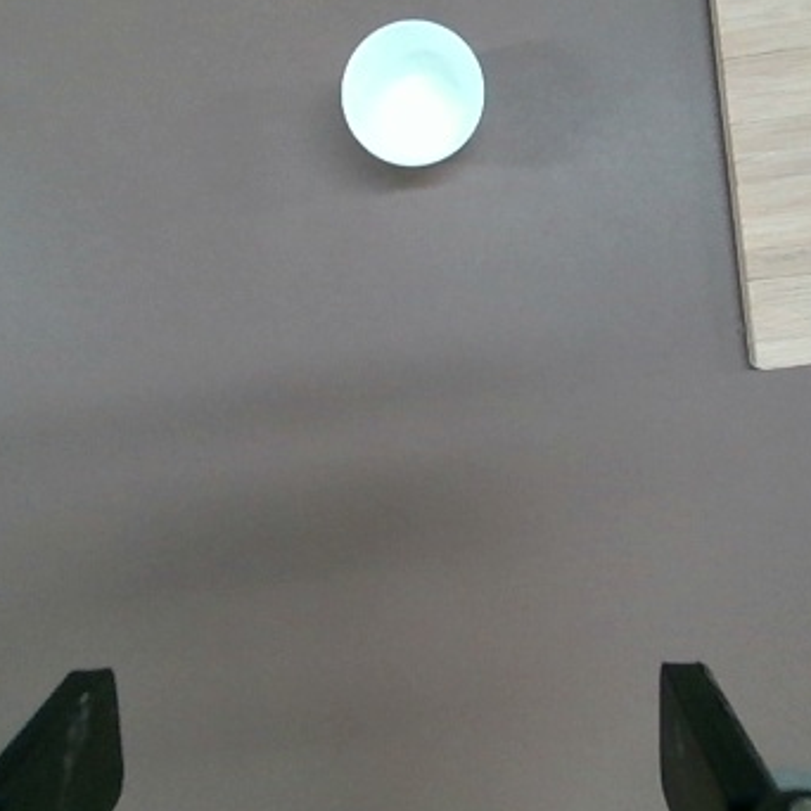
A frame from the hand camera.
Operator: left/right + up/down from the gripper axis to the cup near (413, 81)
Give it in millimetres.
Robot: 6 mm left, 168 mm up
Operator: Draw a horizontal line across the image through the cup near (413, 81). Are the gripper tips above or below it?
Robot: below
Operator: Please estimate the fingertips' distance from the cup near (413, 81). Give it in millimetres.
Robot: 421 mm
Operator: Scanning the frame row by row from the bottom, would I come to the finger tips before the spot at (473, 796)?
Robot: no
